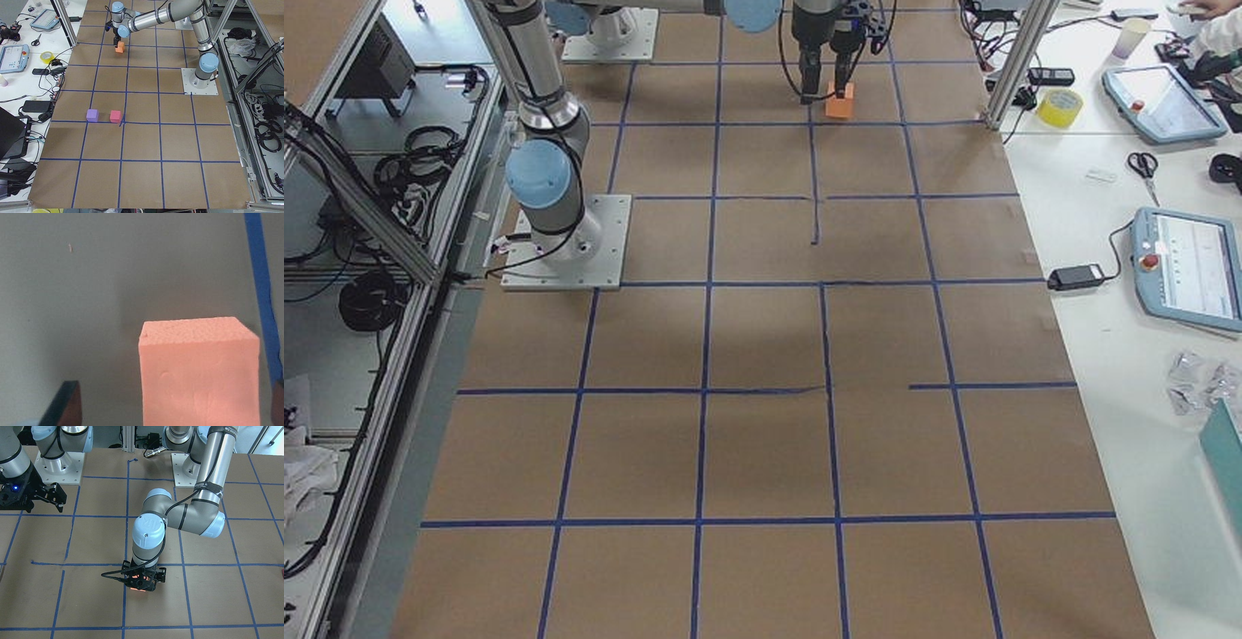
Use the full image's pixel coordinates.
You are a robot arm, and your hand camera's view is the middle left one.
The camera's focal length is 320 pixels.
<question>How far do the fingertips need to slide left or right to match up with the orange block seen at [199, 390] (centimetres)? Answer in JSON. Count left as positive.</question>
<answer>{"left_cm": -1.2}</answer>
